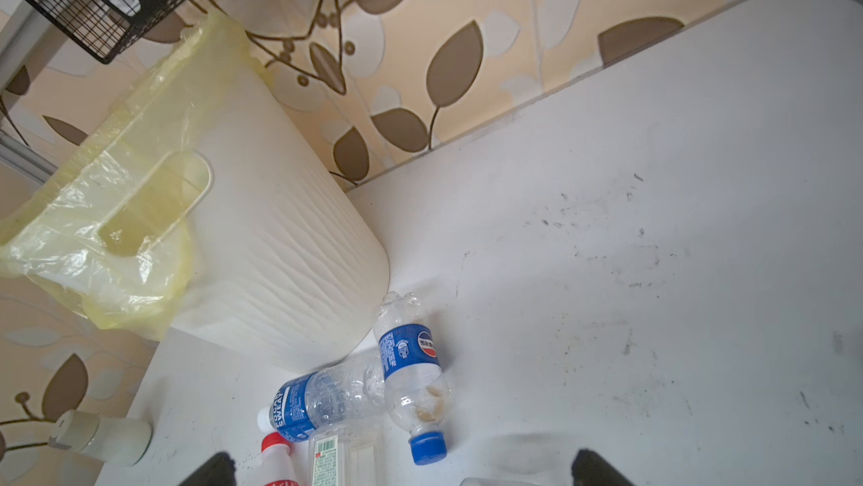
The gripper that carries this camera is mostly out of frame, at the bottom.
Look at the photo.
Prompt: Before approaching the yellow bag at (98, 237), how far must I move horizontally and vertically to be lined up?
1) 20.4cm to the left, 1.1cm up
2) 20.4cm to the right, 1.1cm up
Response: 1

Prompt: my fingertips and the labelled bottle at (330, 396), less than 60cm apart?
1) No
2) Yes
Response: 2

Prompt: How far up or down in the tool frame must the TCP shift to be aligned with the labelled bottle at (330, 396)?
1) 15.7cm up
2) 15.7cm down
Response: 2

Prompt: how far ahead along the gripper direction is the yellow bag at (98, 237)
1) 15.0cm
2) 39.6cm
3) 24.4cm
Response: 1

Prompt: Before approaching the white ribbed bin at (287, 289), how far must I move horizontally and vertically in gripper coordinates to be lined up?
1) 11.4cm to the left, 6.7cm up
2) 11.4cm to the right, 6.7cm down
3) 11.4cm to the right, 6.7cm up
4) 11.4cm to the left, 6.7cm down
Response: 4

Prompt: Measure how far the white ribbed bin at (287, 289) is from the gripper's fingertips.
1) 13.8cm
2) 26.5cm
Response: 2

